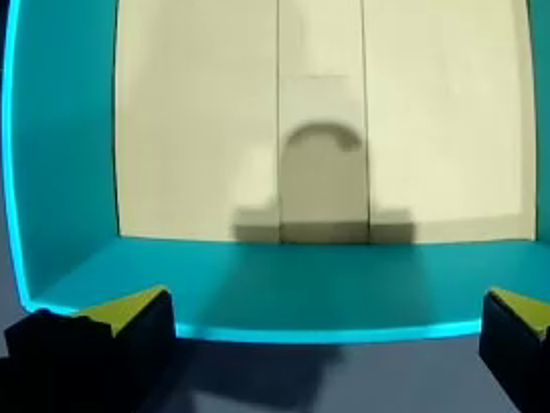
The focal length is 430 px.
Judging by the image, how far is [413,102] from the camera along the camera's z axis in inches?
12.17

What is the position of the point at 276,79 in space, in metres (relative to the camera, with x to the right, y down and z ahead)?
(-0.001, -0.097, 0.320)

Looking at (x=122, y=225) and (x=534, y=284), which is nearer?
(x=534, y=284)

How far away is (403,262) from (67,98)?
264mm

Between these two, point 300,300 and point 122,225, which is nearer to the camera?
point 300,300

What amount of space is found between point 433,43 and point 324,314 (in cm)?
22.1

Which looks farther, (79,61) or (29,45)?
(79,61)

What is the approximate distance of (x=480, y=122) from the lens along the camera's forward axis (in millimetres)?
304

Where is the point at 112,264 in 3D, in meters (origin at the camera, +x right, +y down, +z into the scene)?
(-0.120, 0.045, 0.299)

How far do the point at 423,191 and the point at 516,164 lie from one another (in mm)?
82

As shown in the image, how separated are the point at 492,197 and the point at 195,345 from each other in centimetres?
28.7

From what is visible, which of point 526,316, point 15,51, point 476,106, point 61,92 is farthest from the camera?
point 476,106

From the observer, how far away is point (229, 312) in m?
0.230

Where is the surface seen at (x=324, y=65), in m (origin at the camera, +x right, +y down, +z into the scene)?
(0.037, -0.107, 0.314)

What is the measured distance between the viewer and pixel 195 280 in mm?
274

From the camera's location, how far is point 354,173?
323mm

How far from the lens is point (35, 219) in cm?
24.4

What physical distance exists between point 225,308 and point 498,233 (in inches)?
8.85

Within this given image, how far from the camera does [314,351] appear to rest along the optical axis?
0.360m

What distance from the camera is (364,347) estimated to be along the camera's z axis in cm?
35.3

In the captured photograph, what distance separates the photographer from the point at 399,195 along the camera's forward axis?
0.321 m

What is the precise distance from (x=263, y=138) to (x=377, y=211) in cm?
10.4

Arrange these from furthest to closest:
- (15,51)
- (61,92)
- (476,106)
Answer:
(476,106) → (61,92) → (15,51)
